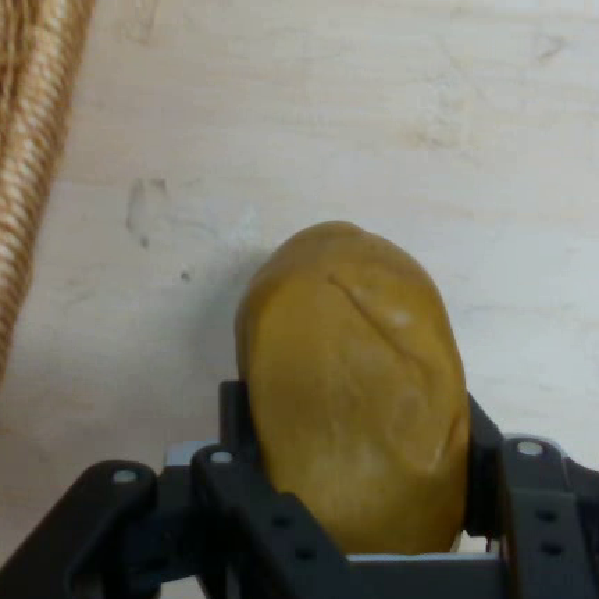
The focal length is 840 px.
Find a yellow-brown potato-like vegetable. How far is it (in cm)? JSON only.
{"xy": [349, 357], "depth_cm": 16.2}
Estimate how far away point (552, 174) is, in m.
0.25
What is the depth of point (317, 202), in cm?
25.3
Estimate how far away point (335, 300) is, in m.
0.17
